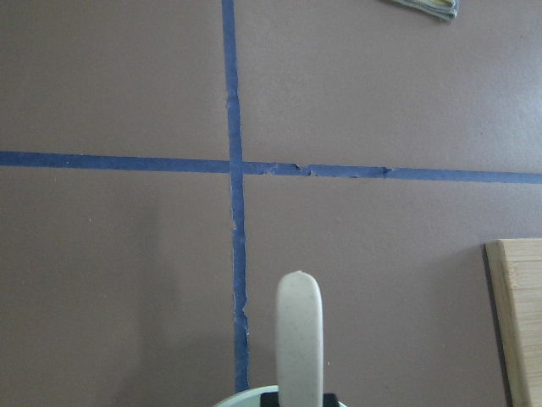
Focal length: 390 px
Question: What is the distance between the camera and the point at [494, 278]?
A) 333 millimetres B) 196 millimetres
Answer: A)

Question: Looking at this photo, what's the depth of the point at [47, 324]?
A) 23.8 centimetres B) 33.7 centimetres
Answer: A)

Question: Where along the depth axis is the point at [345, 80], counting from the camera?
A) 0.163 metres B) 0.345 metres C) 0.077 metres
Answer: B)

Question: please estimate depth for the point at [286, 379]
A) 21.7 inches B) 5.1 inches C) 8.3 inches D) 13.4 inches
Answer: B)

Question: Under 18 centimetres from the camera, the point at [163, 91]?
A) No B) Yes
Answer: A)

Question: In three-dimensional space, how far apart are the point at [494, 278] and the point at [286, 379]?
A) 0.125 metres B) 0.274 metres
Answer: B)

